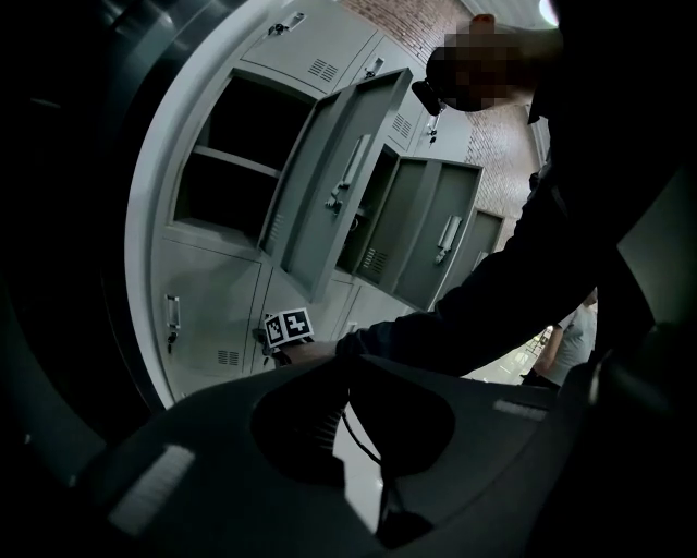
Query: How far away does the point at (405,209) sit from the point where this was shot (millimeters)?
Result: about 442mm
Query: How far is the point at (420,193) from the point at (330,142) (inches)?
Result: about 11.4in
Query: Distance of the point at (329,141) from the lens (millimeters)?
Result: about 241mm
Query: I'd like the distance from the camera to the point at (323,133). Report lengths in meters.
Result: about 0.251m
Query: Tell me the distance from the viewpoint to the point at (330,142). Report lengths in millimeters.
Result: about 241mm
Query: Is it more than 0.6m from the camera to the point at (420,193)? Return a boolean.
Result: false
